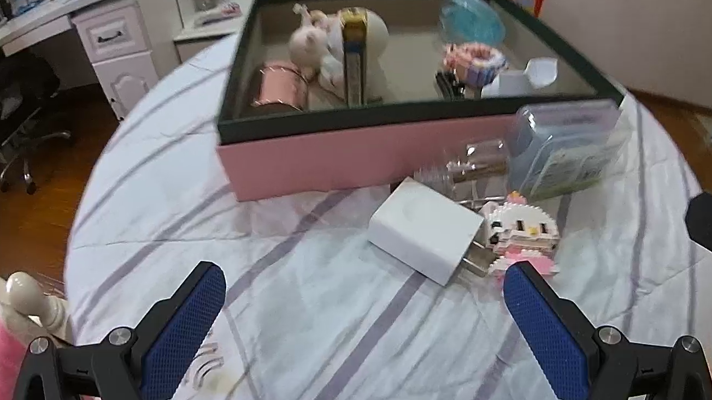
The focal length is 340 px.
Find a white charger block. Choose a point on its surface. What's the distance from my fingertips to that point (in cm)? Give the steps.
Where the fingertips would meet: at (360, 254), depth ≈ 13.1 cm
White charger block: at (425, 230), depth ≈ 16.0 cm
Forward = object depth − fingertip depth = 16.0 − 13.1 = 2.9 cm
Right of the fingertips ≈ 3.1 cm
Down from the fingertips ≈ -0.4 cm
Straight-line distance = √(forward² + right² + down²) = √(2.9² + 3.1² + (-0.4)²) = 4.3 cm
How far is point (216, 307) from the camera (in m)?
0.10
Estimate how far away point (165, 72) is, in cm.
100.9
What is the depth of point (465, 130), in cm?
18.4
